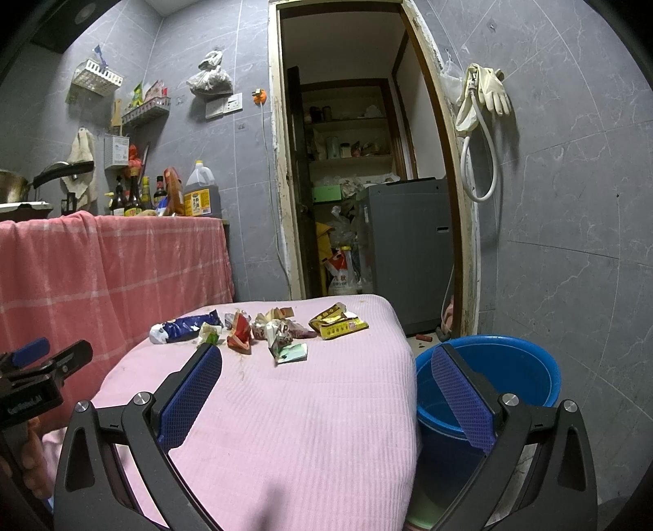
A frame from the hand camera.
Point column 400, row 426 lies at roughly 0.20 meters from the camera.
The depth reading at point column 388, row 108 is 1.88 meters.
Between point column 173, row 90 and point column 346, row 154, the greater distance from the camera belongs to point column 346, row 154.
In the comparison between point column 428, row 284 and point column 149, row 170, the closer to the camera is point column 149, row 170.
